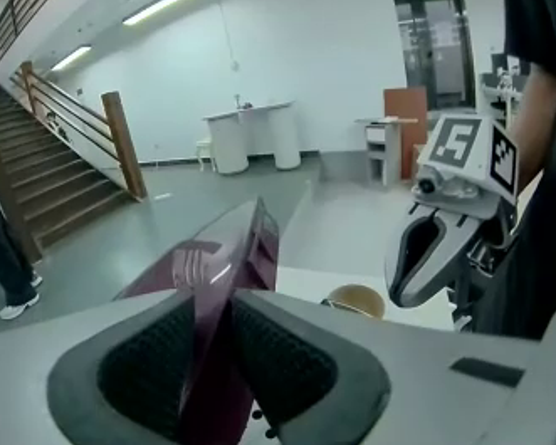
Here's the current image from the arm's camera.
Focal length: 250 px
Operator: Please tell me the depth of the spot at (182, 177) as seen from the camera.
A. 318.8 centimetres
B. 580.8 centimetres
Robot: A. 318.8 centimetres
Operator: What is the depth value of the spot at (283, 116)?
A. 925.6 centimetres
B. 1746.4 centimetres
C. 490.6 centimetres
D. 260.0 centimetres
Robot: D. 260.0 centimetres
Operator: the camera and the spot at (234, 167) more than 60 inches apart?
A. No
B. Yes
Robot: B. Yes
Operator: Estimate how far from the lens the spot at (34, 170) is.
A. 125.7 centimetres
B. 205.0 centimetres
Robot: B. 205.0 centimetres
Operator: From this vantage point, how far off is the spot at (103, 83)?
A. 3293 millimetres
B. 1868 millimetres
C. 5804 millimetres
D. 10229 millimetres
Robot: A. 3293 millimetres
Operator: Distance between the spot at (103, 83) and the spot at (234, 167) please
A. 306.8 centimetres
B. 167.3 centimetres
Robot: A. 306.8 centimetres
